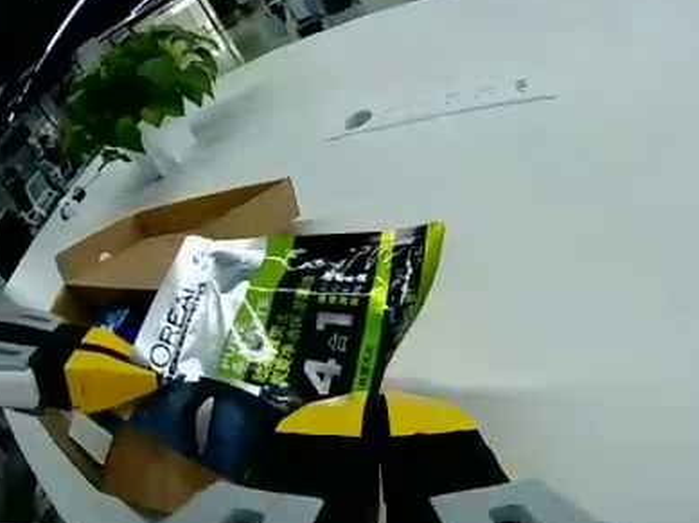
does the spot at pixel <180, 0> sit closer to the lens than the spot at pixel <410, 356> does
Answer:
No
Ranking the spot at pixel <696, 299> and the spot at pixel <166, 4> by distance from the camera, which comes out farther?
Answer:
The spot at pixel <166, 4>
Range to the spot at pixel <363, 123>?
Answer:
455 mm
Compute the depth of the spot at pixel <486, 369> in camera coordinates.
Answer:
210 mm
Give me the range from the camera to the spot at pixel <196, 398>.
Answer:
157 mm
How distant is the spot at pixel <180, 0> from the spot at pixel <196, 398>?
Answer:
6726 mm
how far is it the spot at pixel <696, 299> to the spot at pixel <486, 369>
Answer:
145 mm
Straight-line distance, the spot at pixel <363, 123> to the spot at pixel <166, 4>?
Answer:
6508 mm
